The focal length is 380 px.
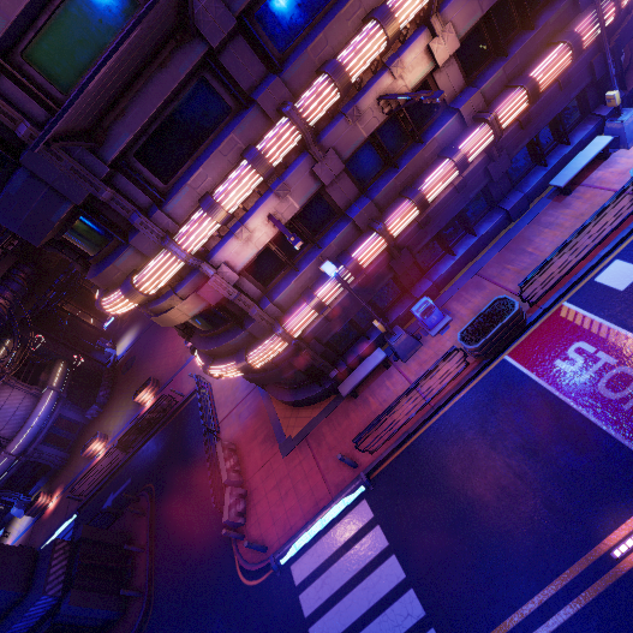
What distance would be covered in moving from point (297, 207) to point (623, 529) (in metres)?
12.3

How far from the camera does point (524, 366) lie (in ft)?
40.7

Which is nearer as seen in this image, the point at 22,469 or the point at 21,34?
the point at 21,34

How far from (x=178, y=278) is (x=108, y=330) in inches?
1641

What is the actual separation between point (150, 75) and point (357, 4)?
5.94 meters

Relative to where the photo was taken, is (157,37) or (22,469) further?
(22,469)

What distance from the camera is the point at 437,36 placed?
11750mm

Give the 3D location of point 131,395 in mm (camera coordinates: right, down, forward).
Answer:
(-15829, 6857, 32853)

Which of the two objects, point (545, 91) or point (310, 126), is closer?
point (310, 126)

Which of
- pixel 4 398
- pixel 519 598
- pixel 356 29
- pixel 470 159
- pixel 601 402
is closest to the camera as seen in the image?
pixel 519 598

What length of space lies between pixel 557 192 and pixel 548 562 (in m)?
13.3

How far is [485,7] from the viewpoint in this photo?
12118 mm

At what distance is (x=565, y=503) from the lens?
959cm

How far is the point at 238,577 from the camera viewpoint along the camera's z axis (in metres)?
14.9

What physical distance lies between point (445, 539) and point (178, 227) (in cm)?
1214

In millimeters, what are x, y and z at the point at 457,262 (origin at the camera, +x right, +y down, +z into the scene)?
(5890, -2228, 16125)

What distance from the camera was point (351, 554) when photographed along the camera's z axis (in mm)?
12438

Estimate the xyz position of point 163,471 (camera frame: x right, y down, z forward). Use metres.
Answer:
(-9.19, 9.39, 22.92)

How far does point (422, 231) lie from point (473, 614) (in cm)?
1215

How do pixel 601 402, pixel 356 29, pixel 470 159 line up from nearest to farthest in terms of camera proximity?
pixel 601 402 → pixel 356 29 → pixel 470 159

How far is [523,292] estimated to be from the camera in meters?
12.8

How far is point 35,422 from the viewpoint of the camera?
3173 centimetres

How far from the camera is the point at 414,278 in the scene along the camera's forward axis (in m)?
16.3
